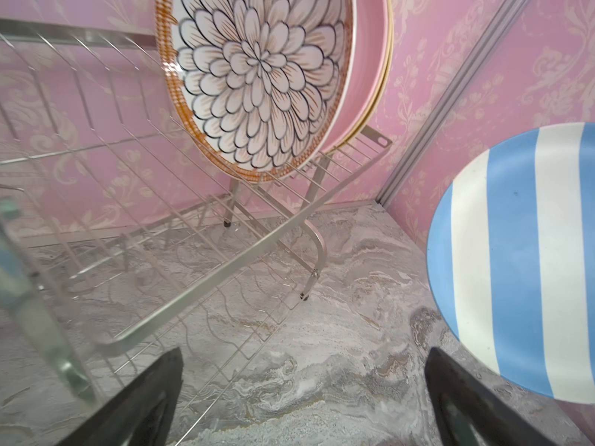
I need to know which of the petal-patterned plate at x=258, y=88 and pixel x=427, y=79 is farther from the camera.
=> It would be pixel x=427, y=79.
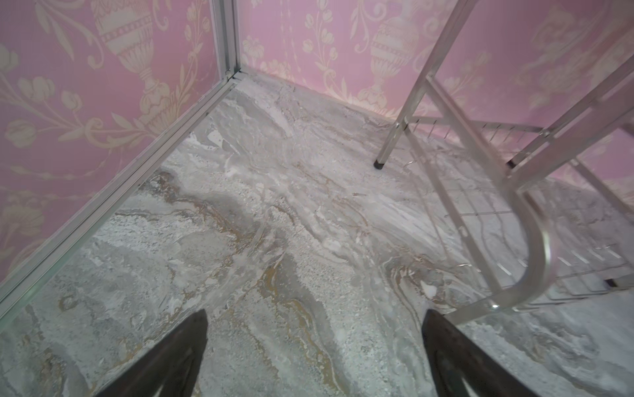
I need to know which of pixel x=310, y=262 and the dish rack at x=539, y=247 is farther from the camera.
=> It would be pixel x=310, y=262.
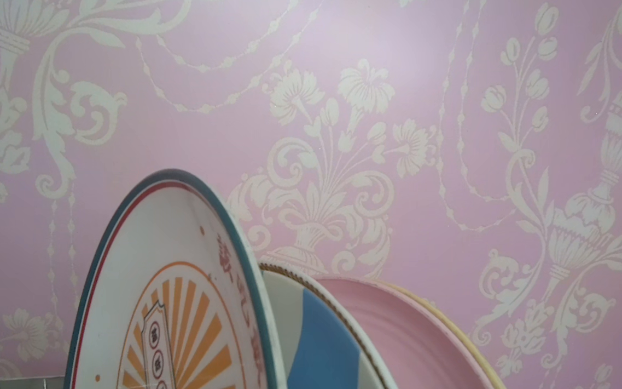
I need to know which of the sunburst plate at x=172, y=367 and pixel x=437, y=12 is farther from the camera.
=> It would be pixel x=437, y=12.
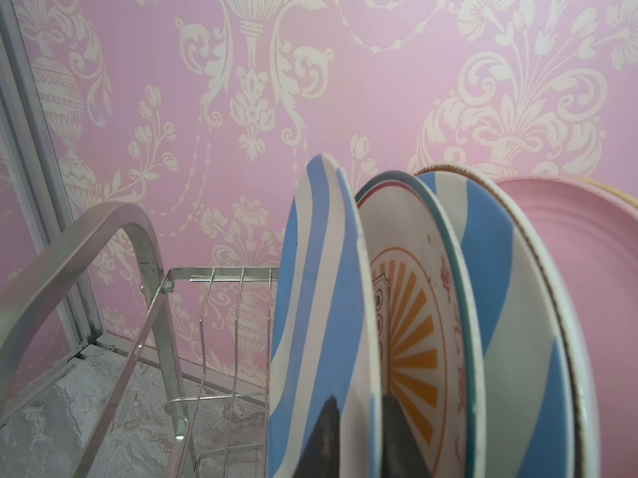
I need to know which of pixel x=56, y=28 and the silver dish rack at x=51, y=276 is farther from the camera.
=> It would be pixel x=56, y=28.
